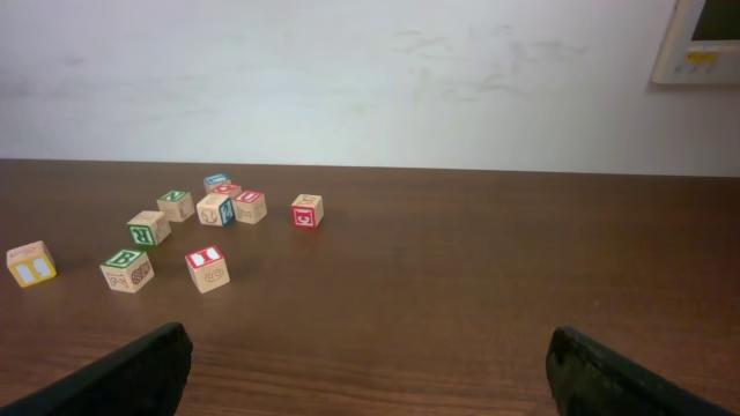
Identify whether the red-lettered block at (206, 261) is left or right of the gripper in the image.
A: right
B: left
B

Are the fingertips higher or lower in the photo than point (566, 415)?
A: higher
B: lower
A

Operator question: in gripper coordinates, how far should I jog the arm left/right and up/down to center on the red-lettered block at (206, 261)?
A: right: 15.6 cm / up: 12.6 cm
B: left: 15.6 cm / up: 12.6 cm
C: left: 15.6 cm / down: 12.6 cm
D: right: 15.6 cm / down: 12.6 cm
C

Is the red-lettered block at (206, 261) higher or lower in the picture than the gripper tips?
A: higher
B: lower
A

